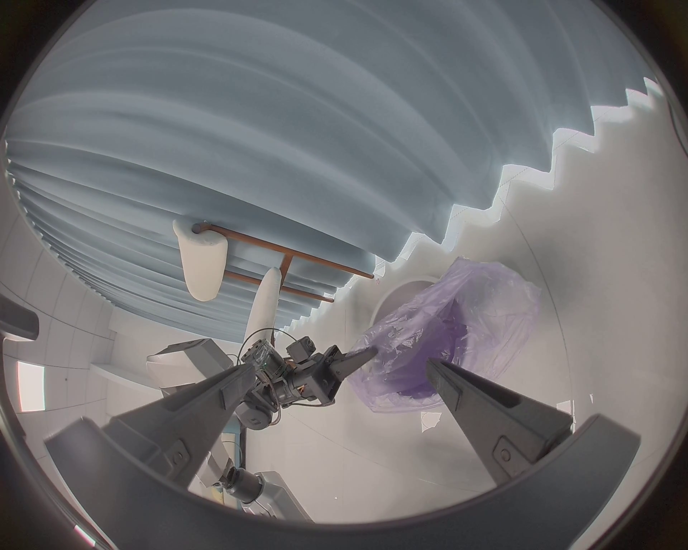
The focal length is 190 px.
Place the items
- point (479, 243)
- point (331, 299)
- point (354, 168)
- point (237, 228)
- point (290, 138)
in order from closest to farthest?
1. point (290, 138)
2. point (354, 168)
3. point (479, 243)
4. point (237, 228)
5. point (331, 299)

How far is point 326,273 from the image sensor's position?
875 millimetres

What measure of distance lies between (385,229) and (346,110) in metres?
0.390

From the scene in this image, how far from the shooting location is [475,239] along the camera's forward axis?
45.6 centimetres

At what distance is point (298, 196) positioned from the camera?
47.2 cm

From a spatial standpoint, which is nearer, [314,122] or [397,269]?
[314,122]

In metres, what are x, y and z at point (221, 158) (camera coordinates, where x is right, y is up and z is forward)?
(-0.299, 0.288, 0.358)

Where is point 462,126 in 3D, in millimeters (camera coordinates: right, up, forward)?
(241, 301, 270)

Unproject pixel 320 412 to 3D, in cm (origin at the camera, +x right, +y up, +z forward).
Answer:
(-11.1, -68.6, 79.1)

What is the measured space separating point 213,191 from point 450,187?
664 millimetres

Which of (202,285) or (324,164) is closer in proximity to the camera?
(324,164)

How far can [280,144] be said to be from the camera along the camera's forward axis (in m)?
0.285

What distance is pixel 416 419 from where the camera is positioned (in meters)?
0.428

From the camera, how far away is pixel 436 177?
402 mm

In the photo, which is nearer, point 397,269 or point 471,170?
point 471,170

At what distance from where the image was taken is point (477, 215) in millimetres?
463

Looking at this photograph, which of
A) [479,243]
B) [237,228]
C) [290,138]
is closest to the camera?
[290,138]

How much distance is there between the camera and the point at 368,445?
1.686 ft

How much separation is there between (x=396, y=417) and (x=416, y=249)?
0.575 m

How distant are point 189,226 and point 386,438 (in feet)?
2.854

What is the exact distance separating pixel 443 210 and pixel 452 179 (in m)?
0.113

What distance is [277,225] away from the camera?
22.90 inches

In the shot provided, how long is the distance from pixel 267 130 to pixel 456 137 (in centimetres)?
35.6
